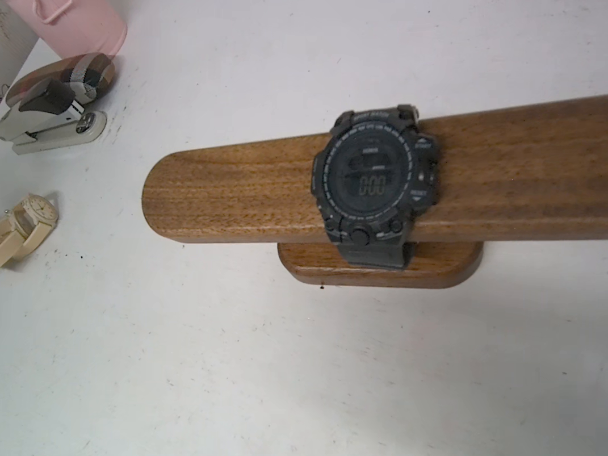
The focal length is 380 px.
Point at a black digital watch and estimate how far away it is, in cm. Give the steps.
Pixel: (375, 168)
Opposite edges: (312, 181), (436, 189)
Span in pixels = sqrt((436 - 312)**2 + (189 - 181)**2) = 124 px
True span ~ 5.2 cm
Depth = focal length * true span / span in pixels = 380 * 5.2 / 124 = 15.9 cm
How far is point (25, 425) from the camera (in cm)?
32.0
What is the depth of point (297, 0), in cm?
38.3
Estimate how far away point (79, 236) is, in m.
0.381
